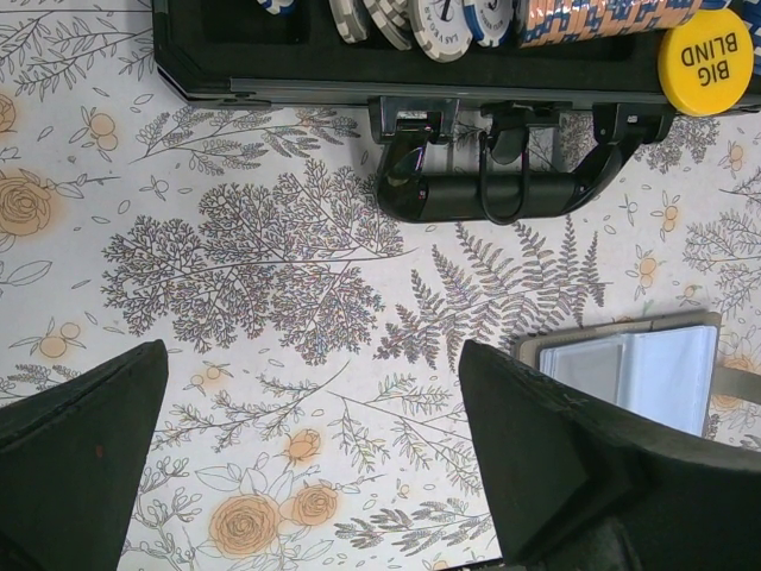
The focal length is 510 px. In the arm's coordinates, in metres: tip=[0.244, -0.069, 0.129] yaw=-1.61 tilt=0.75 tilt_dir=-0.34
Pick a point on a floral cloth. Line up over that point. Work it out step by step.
Floral cloth: at (257, 274)
Where the gripper would land: (255, 291)
Offset right in the image ≈ 0.001 m
Offset up in the image ≈ 0.008 m
Image right, in the arm's axes = (cos(yaw), sin(yaw)) = (cos(-1.61), sin(-1.61)) = (-0.039, -0.999)
Image up, in the arm's axes = (-sin(yaw), cos(yaw)) = (0.999, -0.039)
Move = offset right × image right + offset up × image up = 0.001 × (-0.039, -0.999) + 0.008 × (0.999, -0.039) = (0.008, -0.001) m
Target = tip + move = (0.244, -0.069) + (0.008, -0.001) = (0.252, -0.070) m
Distance to move = √(0.008² + (-0.001)²) = 0.008 m
Lined up to begin with (within 0.02 m)? 0.008 < 0.02, so yes
